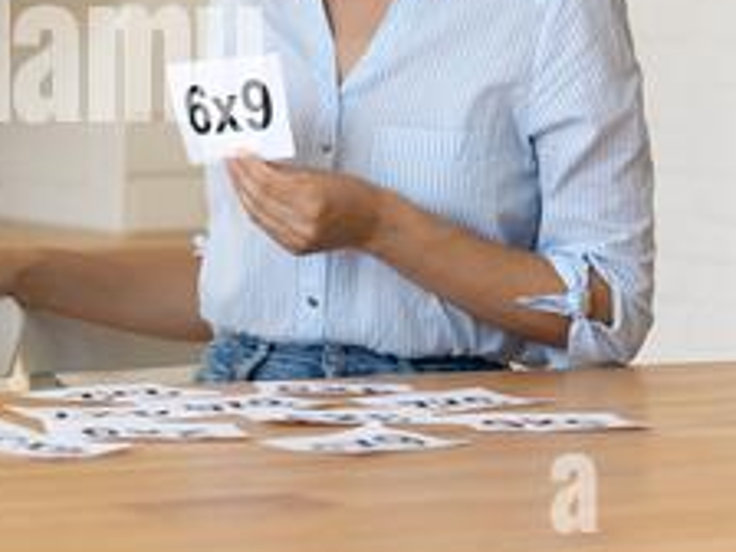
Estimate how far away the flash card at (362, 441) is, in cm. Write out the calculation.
Edges: (263, 442), (462, 442)
Physical span ~ 15.9 cm
Apparent span = 462 - 263 = 199 px
Focal length ~ 2930 px
Depth = focal length * physical span / apparent span = 2930 * 15.9 / 199 = 234.1 cm
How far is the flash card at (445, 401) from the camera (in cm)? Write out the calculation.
Edges: (357, 407), (526, 397)
Physical span ~ 15.2 cm
Apparent span = sqrt((526 - 357)**2 + (407 - 397)**2) = 169 px
Depth = focal length * physical span / apparent span = 2930 * 15.2 / 169 = 263.5 cm
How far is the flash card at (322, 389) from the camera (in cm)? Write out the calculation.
Edges: (253, 390), (411, 387)
Physical span ~ 14.6 cm
Apparent span = sqrt((411 - 253)**2 + (390 - 387)**2) = 158 px
Depth = focal length * physical span / apparent span = 2930 * 14.6 / 158 = 270.7 cm
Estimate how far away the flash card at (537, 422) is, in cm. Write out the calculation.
Edges: (431, 422), (640, 422)
Physical span ~ 17.8 cm
Apparent span = 640 - 431 = 209 px
Depth = focal length * physical span / apparent span = 2930 * 17.8 / 209 = 249.5 cm
